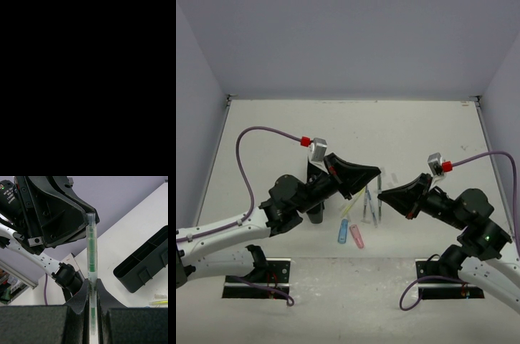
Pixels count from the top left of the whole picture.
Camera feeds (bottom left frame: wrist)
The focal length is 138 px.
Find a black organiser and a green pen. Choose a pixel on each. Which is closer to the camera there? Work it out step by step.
Black organiser: at (148, 258), depth ≈ 41.1 cm
Green pen: at (91, 246), depth ≈ 12.6 cm
Compare the depths: 12.6 < 41.1
Answer: green pen
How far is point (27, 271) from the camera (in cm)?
80.8
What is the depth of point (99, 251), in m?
0.730
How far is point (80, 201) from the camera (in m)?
0.138
